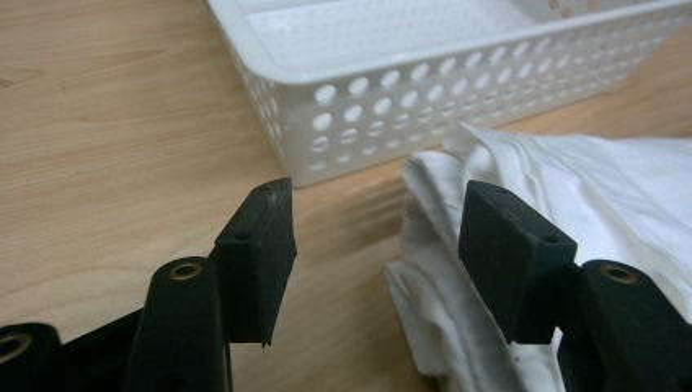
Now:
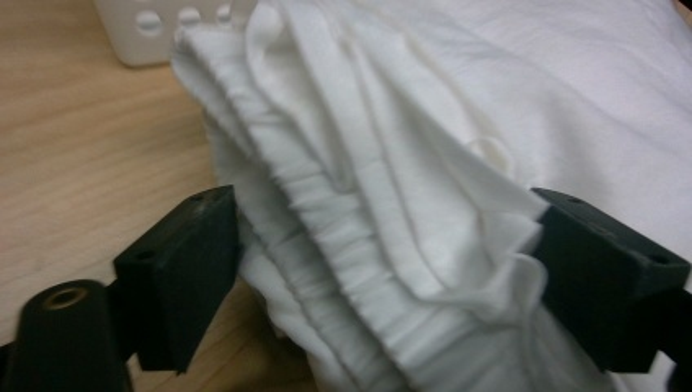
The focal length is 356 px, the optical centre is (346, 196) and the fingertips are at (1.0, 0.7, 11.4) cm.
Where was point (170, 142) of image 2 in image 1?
[333, 250]
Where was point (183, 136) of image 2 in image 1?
[341, 245]
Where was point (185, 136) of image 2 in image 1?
[342, 245]
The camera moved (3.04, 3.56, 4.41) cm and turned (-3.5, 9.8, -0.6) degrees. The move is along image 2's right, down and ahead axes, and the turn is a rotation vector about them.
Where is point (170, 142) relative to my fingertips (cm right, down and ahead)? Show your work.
Match in image 1: (333, 250)
Lens distortion: small
Without the rotation = (333, 250) rotated by (3.5, -9.8, 0.6) degrees = (271, 228)
Disparity in x = 271 - 170 = 101 px
Pixels from centre = 271 - 346 = -75 px
Depth = (focal length × move right - pixels from centre × move ahead) / disparity = (356 × 3.04 - (-75) × 4.41) / 101 = (1082.24 - (-330.75)) / 101 = 1412.99 / 101 = 14.0 cm
Right of the camera = (x - centre x) × depth / focal length = (170 - 346) × 14.0 / 356 = -6.9 cm
Down from the camera = (y - centre y) × depth / focal length = (142 - 196) × 14.0 / 356 = -2.1 cm
Offset = (right, down, depth) - fingertips = (-6.9, -2.1, 14.0) - (1.0, 0.7, 11.4) = (-7.9, -2.8, 2.6) cm
Would closing now pinch that exact spot? no
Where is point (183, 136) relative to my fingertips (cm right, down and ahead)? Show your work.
Match in image 1: (341, 245)
Lens distortion: small
Without the rotation = (341, 245) rotated by (3.5, -9.8, 0.6) degrees = (279, 223)
Disparity in x = 279 - 183 = 96 px
Pixels from centre = 279 - 346 = -67 px
Depth = (focal length × move right - pixels from centre × move ahead) / disparity = (356 × 3.04 - (-67) × 4.41) / 96 = (1082.24 - (-295.47)) / 96 = 1377.71 / 96 = 14.4 cm
Right of the camera = (x - centre x) × depth / focal length = (183 - 346) × 14.4 / 356 = -6.6 cm
Down from the camera = (y - centre y) × depth / focal length = (136 - 196) × 14.4 / 356 = -2.4 cm
Offset = (right, down, depth) - fingertips = (-6.6, -2.4, 14.4) - (1.0, 0.7, 11.4) = (-7.6, -3.1, 3.0) cm
Would closing now pinch that exact spot? no
